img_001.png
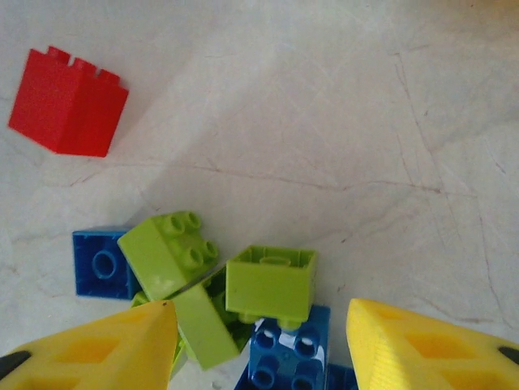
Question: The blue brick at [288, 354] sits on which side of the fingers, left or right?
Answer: Right

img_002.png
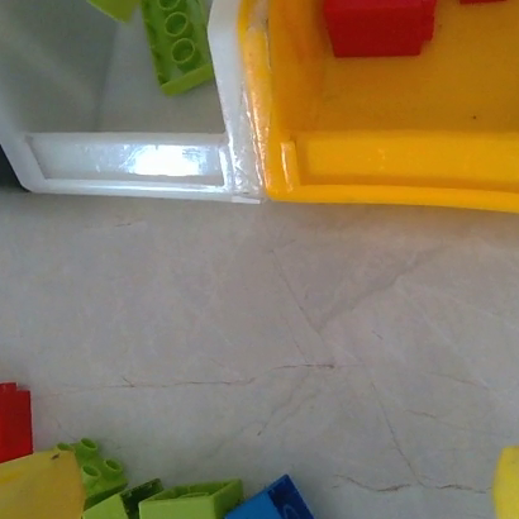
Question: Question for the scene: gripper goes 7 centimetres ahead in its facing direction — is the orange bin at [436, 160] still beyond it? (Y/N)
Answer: Y

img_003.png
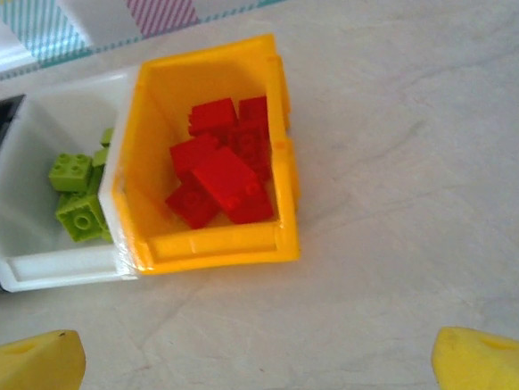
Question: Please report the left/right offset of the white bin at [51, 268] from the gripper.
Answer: Left 15.8 centimetres

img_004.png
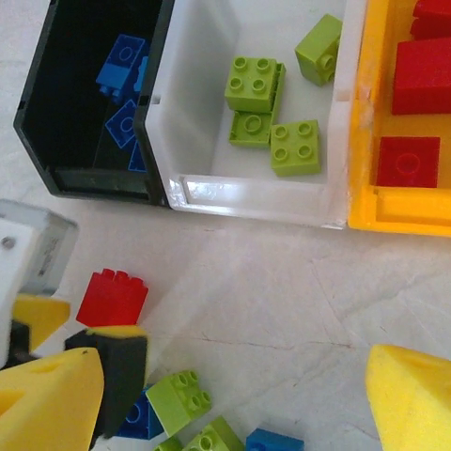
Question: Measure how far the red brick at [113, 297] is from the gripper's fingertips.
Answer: 19.3 centimetres

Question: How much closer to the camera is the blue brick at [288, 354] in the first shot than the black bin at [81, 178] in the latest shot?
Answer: 16.6 centimetres

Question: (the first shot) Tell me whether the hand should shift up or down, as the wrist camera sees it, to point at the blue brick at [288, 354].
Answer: Down

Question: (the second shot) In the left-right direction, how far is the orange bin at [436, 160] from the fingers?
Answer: Right 5.3 centimetres

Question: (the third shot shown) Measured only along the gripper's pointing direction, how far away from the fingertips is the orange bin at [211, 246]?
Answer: 14.4 centimetres

